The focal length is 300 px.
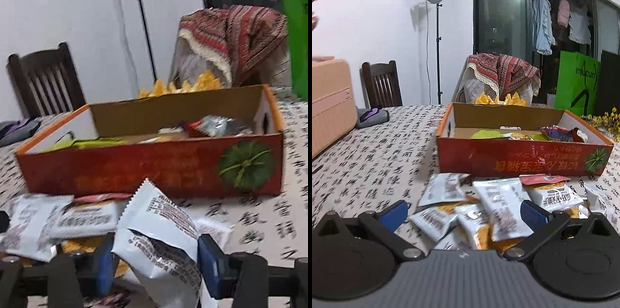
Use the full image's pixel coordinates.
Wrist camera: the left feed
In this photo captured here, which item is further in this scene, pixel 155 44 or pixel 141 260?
pixel 155 44

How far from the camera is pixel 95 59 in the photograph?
162.9 cm

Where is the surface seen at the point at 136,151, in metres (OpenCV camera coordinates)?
(-0.018, -0.003, 0.313)

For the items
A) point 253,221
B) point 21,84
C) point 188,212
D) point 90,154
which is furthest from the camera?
point 21,84

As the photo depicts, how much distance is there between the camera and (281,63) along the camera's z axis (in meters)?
1.176

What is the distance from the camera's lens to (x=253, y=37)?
1.102 m

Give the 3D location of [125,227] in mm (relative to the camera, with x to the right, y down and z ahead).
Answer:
(-12, 32, 127)

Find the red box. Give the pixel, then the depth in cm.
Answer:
(158, 167), 31.6 cm

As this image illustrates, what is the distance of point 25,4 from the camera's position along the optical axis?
105.7 cm

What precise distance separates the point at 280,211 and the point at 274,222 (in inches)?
0.74

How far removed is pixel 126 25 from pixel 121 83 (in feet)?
1.288

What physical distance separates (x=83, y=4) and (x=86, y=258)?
1.704 meters

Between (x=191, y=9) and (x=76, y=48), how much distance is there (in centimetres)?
84.5

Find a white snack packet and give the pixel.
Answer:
(163, 242)

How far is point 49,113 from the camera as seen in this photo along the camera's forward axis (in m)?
1.140

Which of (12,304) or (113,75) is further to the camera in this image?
(113,75)

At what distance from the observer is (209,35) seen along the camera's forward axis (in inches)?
46.97

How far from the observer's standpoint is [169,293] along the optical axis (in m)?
0.119

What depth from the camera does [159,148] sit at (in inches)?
11.97
